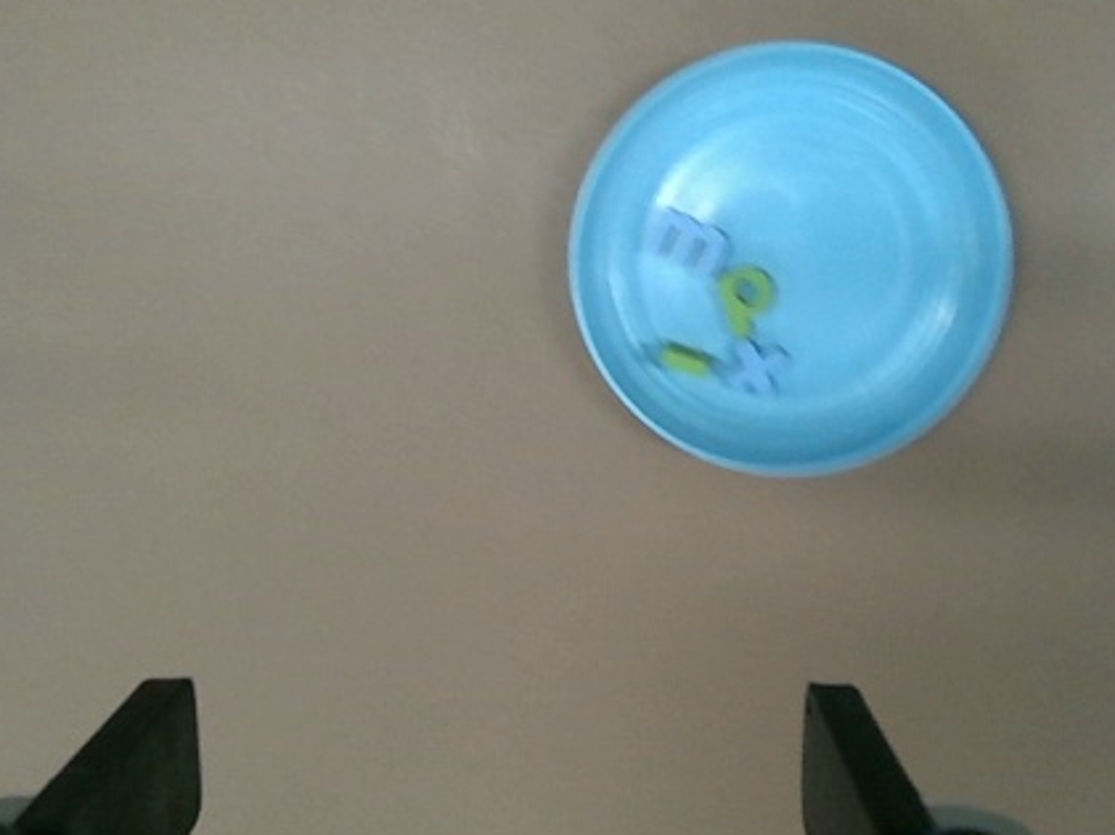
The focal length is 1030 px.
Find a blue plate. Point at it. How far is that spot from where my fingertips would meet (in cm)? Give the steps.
Where the fingertips would meet: at (500, 741), depth ≈ 16.4 cm
Blue plate: at (787, 247), depth ≈ 49.2 cm
Ahead = object depth − fingertip depth = 49.2 − 16.4 = 32.8 cm
Right of the fingertips ≈ 11.7 cm
Down from the fingertips ≈ -11.3 cm
Distance = √(ahead² + right² + down²) = √(32.8² + 11.7² + (-11.3)²) = 36.6 cm
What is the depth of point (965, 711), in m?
0.52
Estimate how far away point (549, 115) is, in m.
0.50
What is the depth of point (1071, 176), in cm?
47.2
